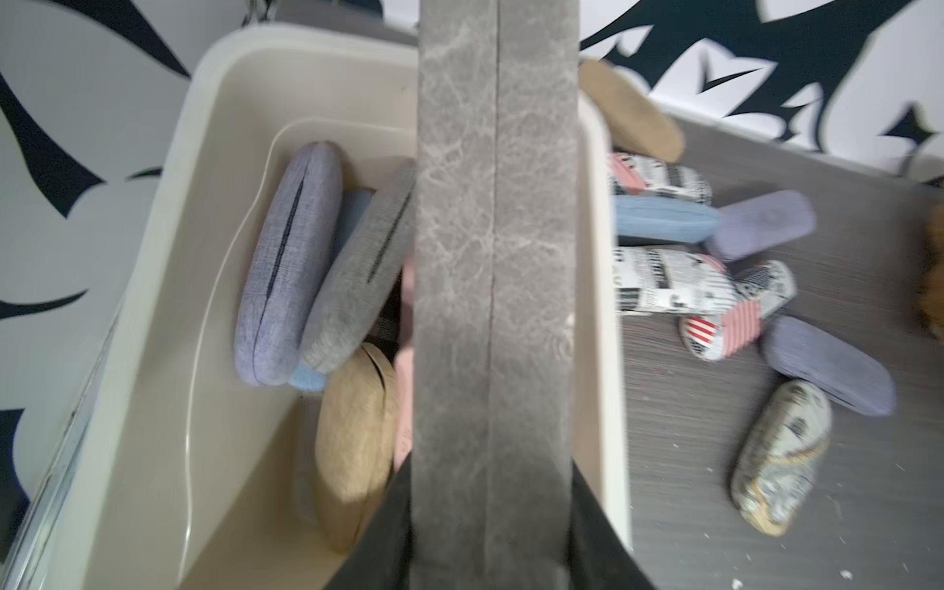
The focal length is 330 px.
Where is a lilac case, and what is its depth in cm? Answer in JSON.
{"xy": [762, 222], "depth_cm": 38.0}
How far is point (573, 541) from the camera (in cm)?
7.0
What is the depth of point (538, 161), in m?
0.062
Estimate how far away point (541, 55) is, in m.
0.063
